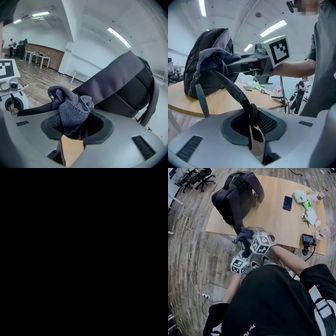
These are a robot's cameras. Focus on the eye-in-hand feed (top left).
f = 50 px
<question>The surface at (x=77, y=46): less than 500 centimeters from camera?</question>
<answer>yes</answer>
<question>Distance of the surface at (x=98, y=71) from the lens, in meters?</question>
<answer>about 3.318 meters</answer>
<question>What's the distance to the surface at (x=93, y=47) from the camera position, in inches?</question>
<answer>about 105.3 inches</answer>
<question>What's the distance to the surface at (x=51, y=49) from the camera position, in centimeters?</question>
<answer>about 244.0 centimeters</answer>
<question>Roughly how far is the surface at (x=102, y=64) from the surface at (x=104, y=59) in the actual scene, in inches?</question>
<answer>about 13.2 inches</answer>
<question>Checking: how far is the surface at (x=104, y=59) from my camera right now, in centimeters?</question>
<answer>about 301.2 centimeters</answer>
